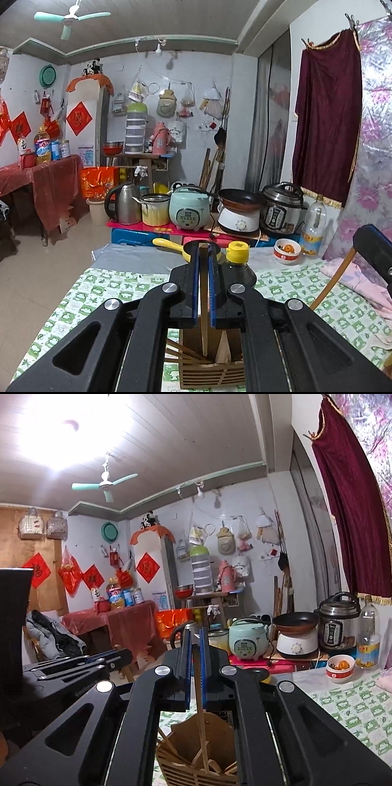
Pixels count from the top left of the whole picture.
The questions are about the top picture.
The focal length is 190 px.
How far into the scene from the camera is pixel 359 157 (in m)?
0.524

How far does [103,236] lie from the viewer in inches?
65.97

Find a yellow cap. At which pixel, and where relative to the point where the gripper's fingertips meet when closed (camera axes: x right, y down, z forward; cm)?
(237, 251), offset (5.4, 3.6, 12.3)

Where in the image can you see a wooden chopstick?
(203, 329)

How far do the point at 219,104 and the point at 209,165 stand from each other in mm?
828

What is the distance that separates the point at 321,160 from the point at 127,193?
1071 mm

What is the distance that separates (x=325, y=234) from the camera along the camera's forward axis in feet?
2.539

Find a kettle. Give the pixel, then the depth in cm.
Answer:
(121, 205), 95.9 cm

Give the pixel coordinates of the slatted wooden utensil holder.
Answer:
[212,377]

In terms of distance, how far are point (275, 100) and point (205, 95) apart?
914 mm

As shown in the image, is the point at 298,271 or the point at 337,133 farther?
the point at 337,133

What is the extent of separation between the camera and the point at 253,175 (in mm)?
2284

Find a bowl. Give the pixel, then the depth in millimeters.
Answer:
[287, 251], 704 millimeters

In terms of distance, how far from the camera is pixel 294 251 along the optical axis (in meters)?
0.677

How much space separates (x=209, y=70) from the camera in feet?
6.760

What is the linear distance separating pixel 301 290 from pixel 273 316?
0.595 m

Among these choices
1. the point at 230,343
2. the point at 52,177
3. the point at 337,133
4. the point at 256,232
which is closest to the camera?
the point at 230,343

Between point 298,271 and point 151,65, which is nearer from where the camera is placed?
point 298,271

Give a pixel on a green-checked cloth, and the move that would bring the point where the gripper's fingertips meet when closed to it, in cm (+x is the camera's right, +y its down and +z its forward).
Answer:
(93,289), offset (-32.3, 23.9, 32.3)

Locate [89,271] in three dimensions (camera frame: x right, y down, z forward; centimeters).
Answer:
(-38.0, 26.1, 54.0)

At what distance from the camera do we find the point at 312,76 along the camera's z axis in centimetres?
81.5

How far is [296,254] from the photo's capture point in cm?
64.4

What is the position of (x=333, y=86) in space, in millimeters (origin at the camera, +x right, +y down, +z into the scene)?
(719, -602, 651)
